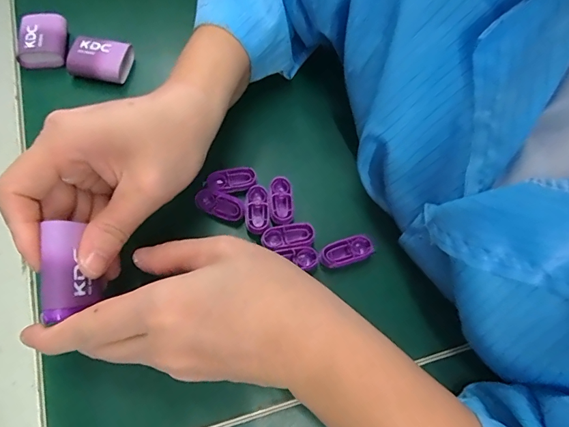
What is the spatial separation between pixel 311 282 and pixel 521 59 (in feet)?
0.441

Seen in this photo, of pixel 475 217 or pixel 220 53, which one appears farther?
pixel 220 53

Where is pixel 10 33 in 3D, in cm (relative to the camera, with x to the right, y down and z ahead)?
(-23.1, -15.2, 33.0)

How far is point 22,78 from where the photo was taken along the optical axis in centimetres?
30.4

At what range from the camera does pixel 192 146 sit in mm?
211

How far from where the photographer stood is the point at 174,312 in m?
0.165

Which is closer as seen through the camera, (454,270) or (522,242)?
(522,242)

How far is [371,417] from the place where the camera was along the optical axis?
168mm

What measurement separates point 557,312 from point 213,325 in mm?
150

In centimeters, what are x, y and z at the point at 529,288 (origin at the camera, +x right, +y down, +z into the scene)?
(10.8, 3.4, 18.4)

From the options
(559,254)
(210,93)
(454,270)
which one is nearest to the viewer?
(559,254)

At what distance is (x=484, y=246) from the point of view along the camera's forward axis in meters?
0.185

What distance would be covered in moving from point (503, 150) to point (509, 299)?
6.9cm

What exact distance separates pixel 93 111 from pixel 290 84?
0.579 feet

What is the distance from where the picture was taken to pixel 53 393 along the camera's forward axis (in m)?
0.208

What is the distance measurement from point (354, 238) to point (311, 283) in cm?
8.5

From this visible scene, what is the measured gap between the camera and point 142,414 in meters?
0.208

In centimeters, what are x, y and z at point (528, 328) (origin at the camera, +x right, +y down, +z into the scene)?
(11.0, 5.3, 18.8)

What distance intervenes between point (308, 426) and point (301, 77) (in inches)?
10.06

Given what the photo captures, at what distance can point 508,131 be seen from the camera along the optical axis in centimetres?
19.4

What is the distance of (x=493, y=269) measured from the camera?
18.6 centimetres

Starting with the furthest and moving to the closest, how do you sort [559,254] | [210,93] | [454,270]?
[210,93]
[454,270]
[559,254]

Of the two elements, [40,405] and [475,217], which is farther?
[40,405]
